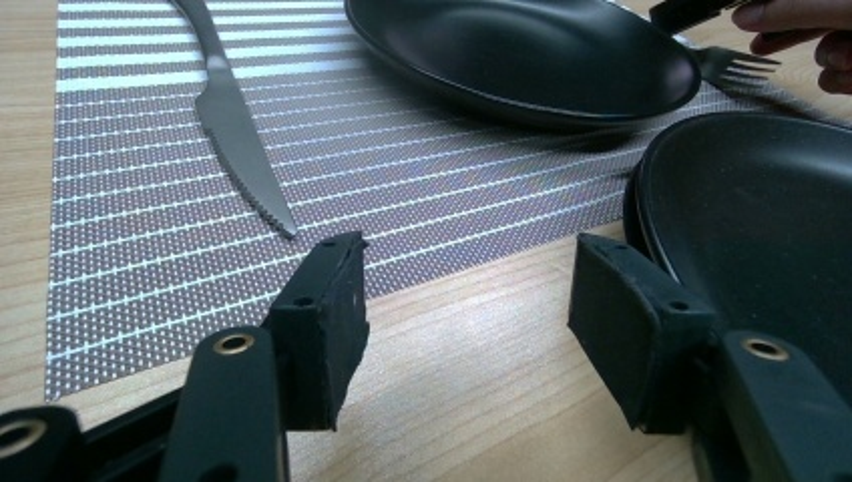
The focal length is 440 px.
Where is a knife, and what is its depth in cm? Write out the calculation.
Pixel: (238, 129)
Edges: (204, 130), (251, 111)
Apparent span = √((251 − 204)² + (130 − 111)²) = 51 px
Actual span ≈ 2.2 cm
Distance = focal length × actual span ÷ apparent span = 440 × 2.2 ÷ 51 = 19.0 cm
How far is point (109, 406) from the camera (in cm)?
10.7
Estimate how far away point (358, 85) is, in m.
0.23
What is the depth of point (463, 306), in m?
0.14
